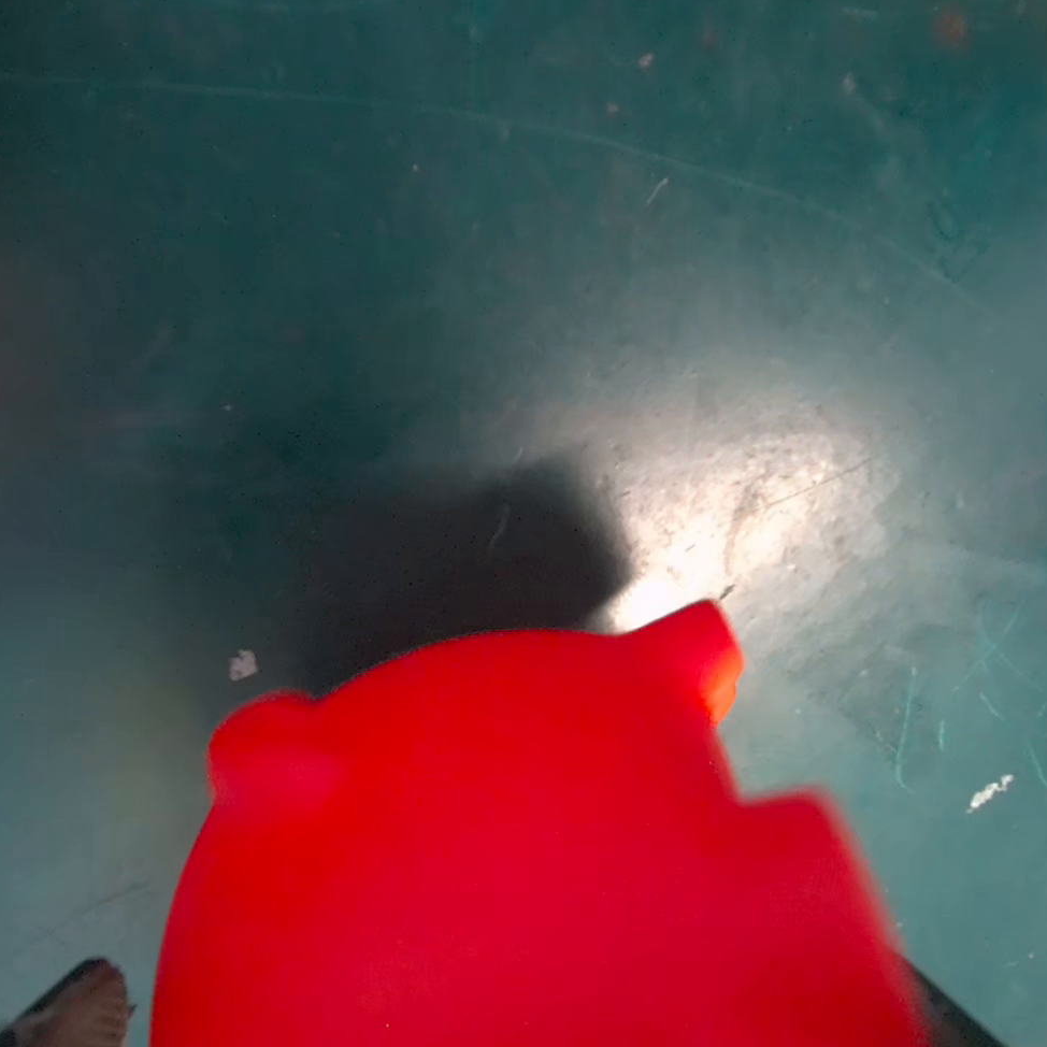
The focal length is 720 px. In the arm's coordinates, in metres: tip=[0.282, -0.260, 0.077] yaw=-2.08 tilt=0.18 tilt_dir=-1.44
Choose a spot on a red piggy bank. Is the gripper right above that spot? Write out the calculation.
Red piggy bank: pixel (498, 937)
Where the gripper would land: (485, 939)
Error right in the image ~ 0.000 m
Error up in the image ~ 0.009 m
Image right, in the arm's axes = (cos(yaw), sin(yaw)) = (cos(-2.08), sin(-2.08)) = (-0.487, -0.873)
Image up, in the arm's axes = (-sin(yaw), cos(yaw)) = (0.873, -0.487)
Move = error right * image right + error up * image up = 0.000 * (-0.487, -0.873) + 0.009 * (0.873, -0.487) = (0.008, -0.004) m
Goal = tip + move = (0.282, -0.260) + (0.008, -0.004) = (0.290, -0.264) m
Length of the move = sqrt(0.008**2 + (-0.004)**2) = 0.009 m
Lined up (within 0.02 m)? 0.009 < 0.02, so yes
